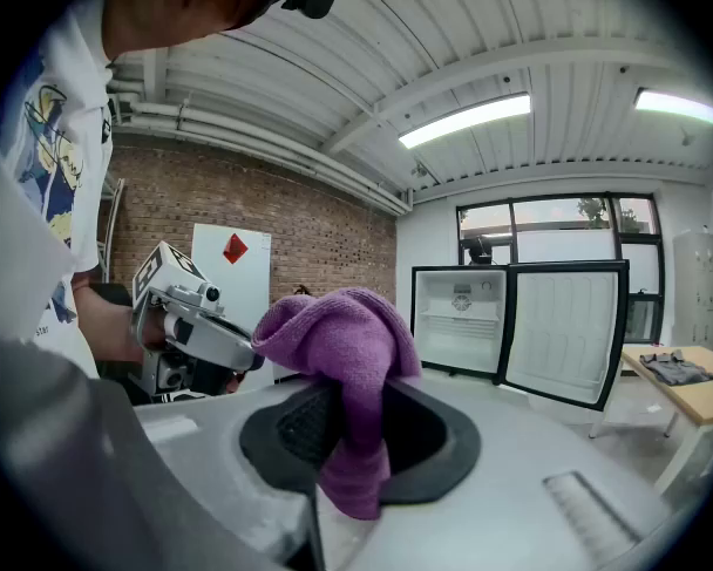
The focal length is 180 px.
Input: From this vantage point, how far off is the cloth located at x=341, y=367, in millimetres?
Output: 87 millimetres
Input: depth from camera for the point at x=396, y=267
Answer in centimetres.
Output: 331.9 centimetres
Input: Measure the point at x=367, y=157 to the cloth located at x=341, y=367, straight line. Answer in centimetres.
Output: 258.6 centimetres
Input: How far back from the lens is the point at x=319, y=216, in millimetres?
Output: 2108 millimetres
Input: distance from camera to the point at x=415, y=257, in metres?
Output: 3.054 metres
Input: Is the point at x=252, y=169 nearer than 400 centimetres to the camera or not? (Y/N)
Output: Y
